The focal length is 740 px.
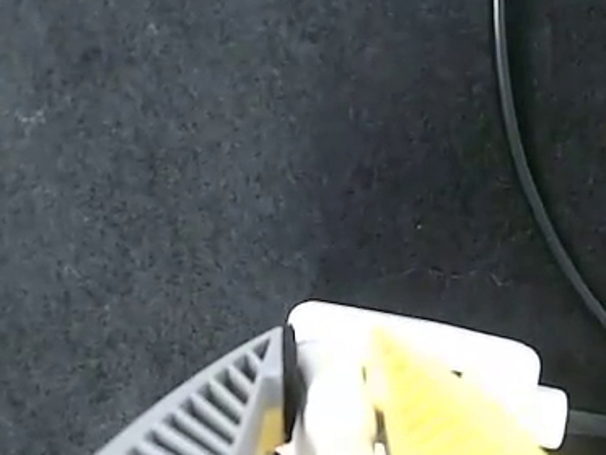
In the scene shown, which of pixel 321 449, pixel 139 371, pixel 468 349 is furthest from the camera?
pixel 139 371

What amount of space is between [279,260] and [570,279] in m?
0.06

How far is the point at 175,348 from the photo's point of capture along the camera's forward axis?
0.16 meters

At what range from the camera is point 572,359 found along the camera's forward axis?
6.12 inches

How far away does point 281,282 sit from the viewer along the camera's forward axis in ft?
0.52

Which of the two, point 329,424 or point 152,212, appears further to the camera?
point 152,212

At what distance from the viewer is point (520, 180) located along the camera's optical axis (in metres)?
0.15

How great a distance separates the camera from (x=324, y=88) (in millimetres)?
154

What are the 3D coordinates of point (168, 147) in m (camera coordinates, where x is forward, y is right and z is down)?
(0.156, -0.028, -0.017)

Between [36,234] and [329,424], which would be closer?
[329,424]

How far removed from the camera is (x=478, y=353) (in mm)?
139

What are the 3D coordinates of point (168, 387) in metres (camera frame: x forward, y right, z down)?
(0.159, -0.029, 0.034)

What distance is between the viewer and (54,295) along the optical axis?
0.16 metres

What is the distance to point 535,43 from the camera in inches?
5.97

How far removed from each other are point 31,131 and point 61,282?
0.03 meters

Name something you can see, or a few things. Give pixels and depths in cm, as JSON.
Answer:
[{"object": "white corded connector", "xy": [500, 361], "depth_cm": 13.9}, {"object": "tabletop", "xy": [83, 100], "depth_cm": 15.6}]

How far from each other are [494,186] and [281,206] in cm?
4.5
